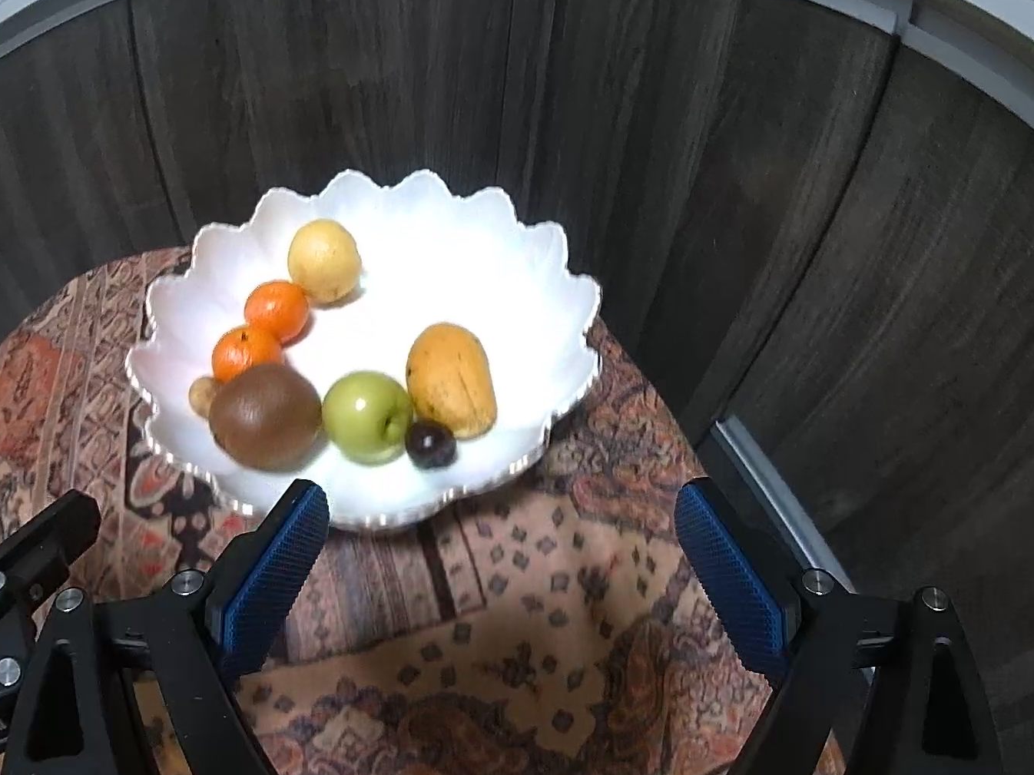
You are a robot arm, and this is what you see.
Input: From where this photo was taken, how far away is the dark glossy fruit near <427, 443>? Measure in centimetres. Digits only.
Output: 23.5
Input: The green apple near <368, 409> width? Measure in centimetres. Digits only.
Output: 4.6
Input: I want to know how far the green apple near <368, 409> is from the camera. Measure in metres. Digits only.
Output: 0.232
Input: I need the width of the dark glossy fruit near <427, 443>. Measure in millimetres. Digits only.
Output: 26
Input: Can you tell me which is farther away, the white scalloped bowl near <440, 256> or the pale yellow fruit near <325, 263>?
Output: white scalloped bowl
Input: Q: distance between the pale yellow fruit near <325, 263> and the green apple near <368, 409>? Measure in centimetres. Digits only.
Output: 12.9
